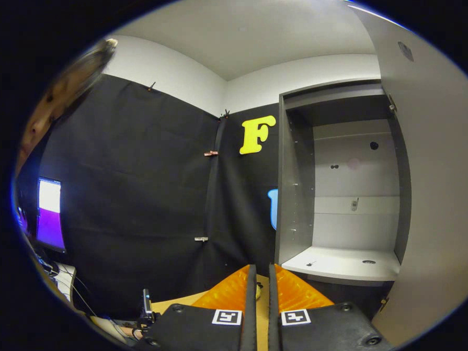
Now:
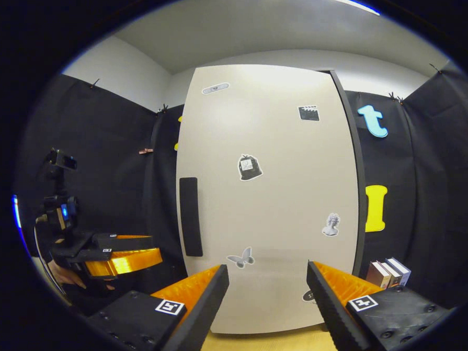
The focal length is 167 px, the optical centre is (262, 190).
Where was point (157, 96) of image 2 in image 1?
[216, 101]
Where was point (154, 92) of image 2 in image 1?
[212, 98]
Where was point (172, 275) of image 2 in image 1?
[224, 272]
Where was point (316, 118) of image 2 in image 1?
moved
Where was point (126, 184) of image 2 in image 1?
[191, 183]
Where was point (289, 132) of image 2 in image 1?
moved
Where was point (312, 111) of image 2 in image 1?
moved
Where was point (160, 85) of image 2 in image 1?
[217, 91]
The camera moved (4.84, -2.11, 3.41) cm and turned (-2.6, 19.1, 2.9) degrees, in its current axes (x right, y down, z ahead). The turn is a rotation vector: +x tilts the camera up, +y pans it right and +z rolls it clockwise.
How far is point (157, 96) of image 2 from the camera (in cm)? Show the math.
Same point in image 1: (216, 101)
Lens distortion: too large to triangulate
Estimated depth ≈ 111.6 cm
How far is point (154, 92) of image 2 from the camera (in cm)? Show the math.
Same point in image 1: (212, 98)
Lens distortion: too large to triangulate
Estimated depth ≈ 107.7 cm
